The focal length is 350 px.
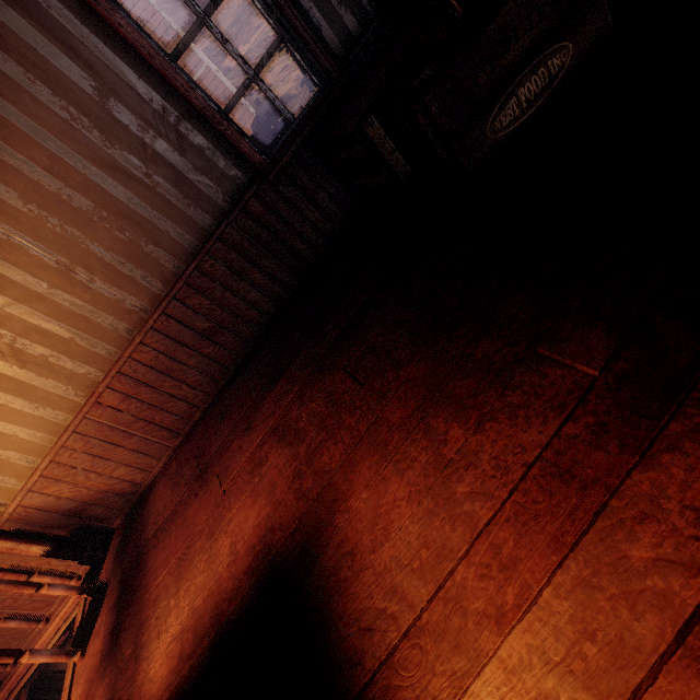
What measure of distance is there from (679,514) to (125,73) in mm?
3580

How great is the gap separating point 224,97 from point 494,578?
15248 millimetres

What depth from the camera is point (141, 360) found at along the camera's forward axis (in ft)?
9.73

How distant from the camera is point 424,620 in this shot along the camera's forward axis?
1.20m

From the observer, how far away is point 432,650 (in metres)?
1.14

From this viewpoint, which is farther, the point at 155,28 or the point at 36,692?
the point at 155,28

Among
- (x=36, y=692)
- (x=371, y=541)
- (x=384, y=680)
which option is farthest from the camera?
(x=36, y=692)

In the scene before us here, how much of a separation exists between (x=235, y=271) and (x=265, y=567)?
2273mm

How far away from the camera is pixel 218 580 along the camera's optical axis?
2.01 metres

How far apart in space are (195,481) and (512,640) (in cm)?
247

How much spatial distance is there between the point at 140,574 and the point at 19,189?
2829 millimetres

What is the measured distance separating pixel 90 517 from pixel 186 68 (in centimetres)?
1370

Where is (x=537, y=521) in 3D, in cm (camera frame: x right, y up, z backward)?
(60, -55, -112)

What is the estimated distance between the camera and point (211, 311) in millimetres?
3090

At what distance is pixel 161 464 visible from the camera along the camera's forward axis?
3.37 meters

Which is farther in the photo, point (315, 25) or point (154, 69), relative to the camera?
point (315, 25)

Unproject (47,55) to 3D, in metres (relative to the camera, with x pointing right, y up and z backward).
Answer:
(-1.86, 1.82, -2.16)

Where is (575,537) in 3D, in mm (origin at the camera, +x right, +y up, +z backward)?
(659, -547, -1021)

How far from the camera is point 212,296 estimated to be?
10.0 ft

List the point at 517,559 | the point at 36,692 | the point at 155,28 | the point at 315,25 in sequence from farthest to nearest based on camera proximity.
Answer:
the point at 155,28 → the point at 36,692 → the point at 315,25 → the point at 517,559

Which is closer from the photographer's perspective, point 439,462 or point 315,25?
point 439,462

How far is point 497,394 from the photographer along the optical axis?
1.43 meters

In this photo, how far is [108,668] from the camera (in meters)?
2.30
